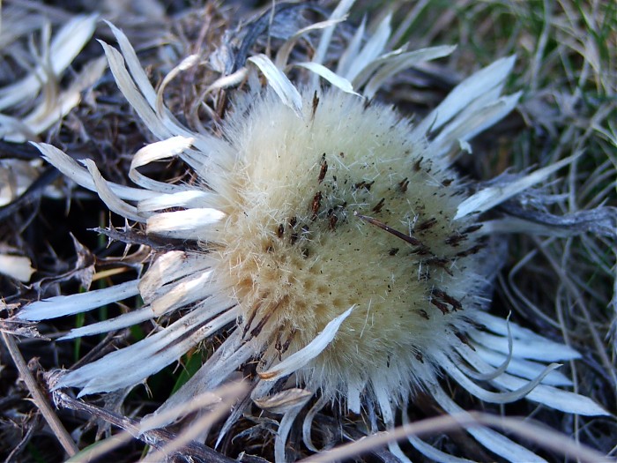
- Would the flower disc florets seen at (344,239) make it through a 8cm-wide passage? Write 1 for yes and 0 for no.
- 1
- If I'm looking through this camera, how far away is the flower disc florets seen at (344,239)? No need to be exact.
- 13cm
